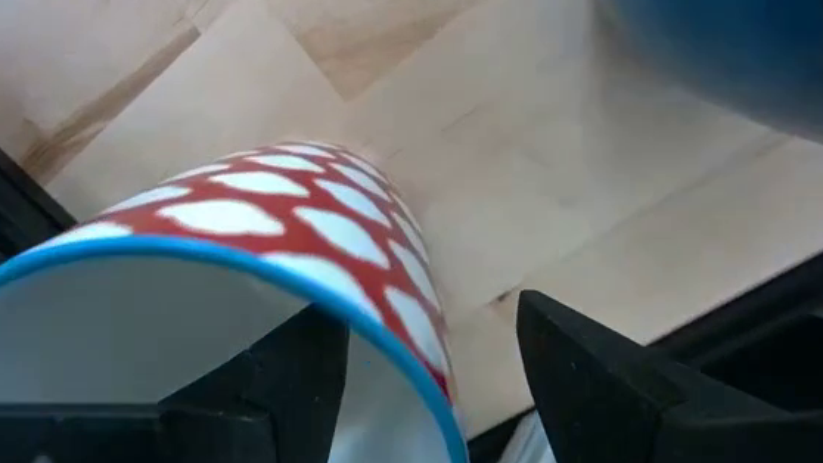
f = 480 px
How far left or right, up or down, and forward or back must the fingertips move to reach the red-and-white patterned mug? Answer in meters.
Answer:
0.027 m to the left, 0.033 m up and 0.035 m back
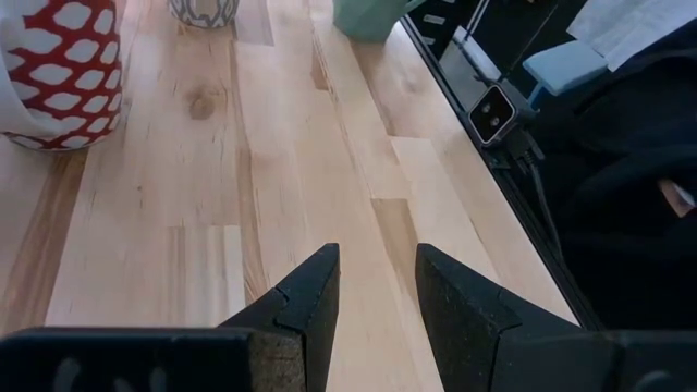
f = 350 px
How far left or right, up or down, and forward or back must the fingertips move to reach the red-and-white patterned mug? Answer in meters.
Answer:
0.151 m to the left, 0.054 m up and 0.083 m forward
